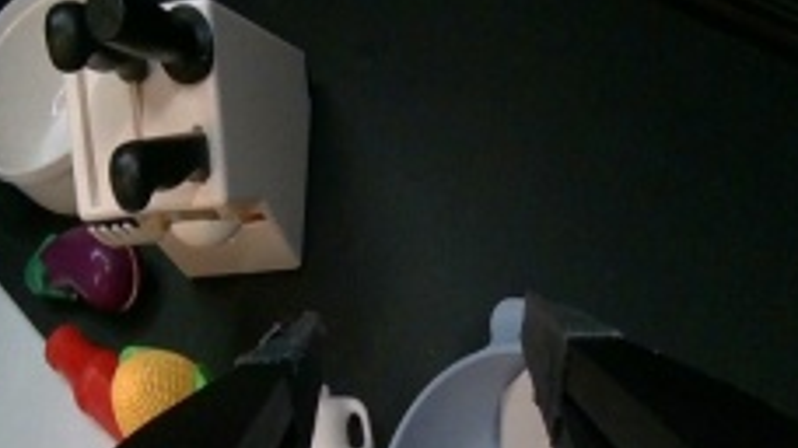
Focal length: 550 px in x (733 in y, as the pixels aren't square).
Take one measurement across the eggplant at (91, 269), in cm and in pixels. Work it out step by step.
True span ≈ 8.2 cm
Edges: (32, 256), (141, 281)
Span in the image = √((141 − 32)² + (281 − 256)²) = 112 px
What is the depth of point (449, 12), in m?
0.417
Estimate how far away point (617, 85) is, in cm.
36.7
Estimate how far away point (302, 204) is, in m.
0.384
